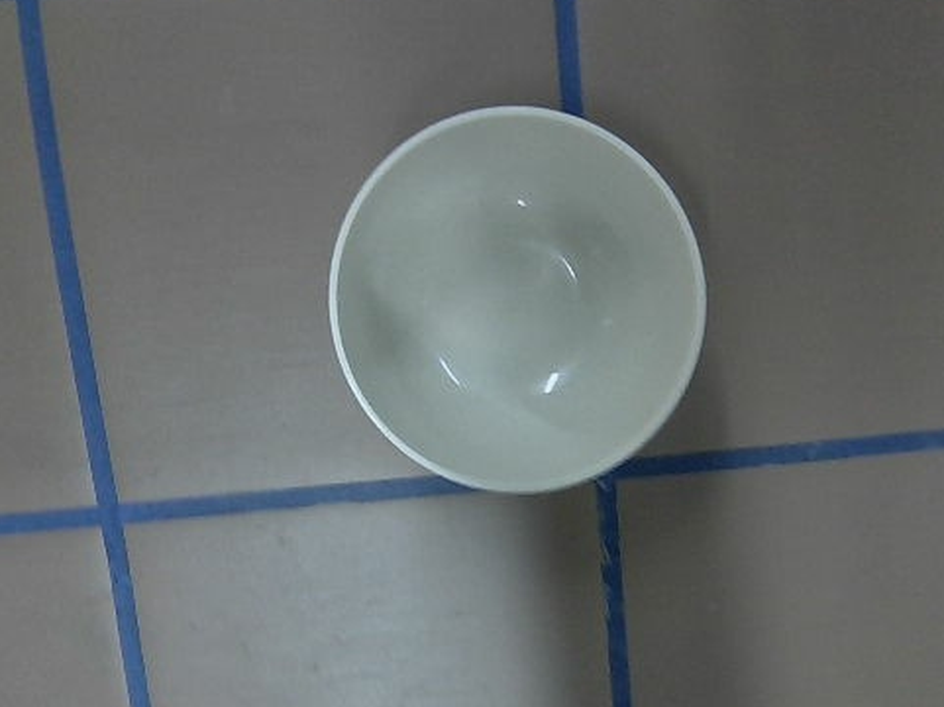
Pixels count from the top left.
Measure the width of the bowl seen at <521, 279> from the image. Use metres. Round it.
around 0.15 metres
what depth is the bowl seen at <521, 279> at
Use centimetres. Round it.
around 43 centimetres
